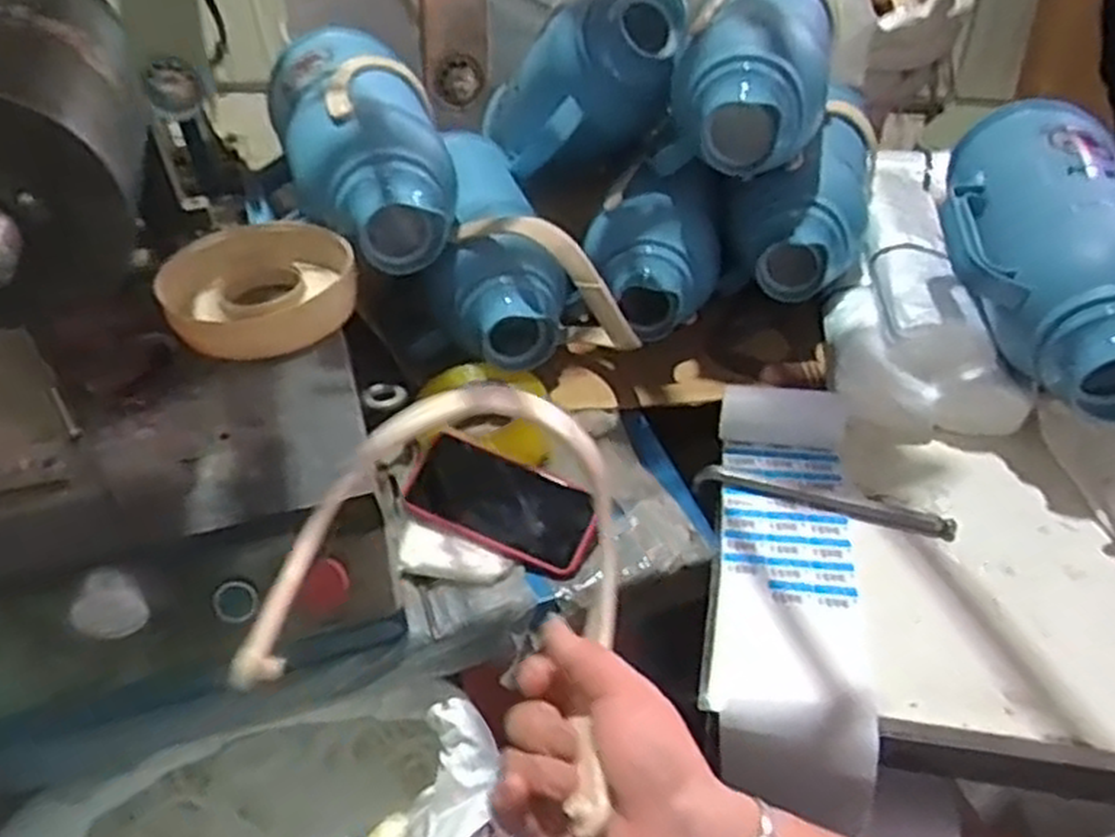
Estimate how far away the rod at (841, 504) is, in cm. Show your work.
Edges: (697, 475), (956, 529)
Physical span ~ 23.6 cm
Span in pixels = sqrt((956 - 697)**2 + (529 - 475)**2) = 265 px
Focal length ~ 860 px
Depth = focal length * physical span / span in pixels = 860 * 23.6 / 265 = 76.6 cm
